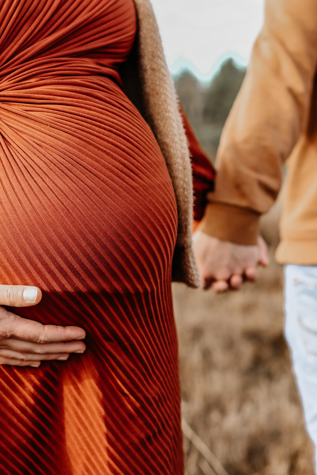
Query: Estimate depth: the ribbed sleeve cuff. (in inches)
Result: 31.2 in.
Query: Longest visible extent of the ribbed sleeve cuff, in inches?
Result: 3.5 in.
